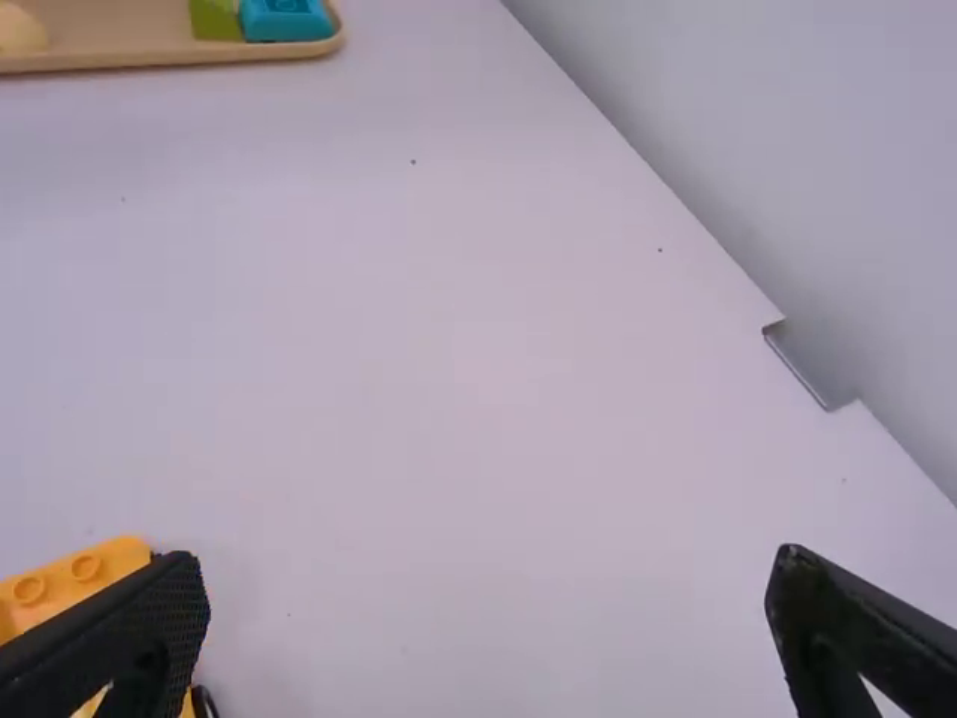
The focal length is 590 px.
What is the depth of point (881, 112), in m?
0.332
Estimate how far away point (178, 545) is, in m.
0.228
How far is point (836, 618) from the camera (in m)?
0.076
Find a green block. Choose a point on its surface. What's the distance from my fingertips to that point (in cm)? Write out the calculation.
Where the fingertips would meet: pixel (484, 580), depth ≈ 9.5 cm
Green block: pixel (217, 21), depth ≈ 40.1 cm
Ahead = object depth - fingertip depth = 40.1 - 9.5 = 30.6 cm
Right of the fingertips ≈ -18.2 cm
Down from the fingertips ≈ -27.2 cm
Straight-line distance = √(ahead² + right² + down²) = √(30.6² + (-18.2)² + (-27.2)²) = 44.8 cm
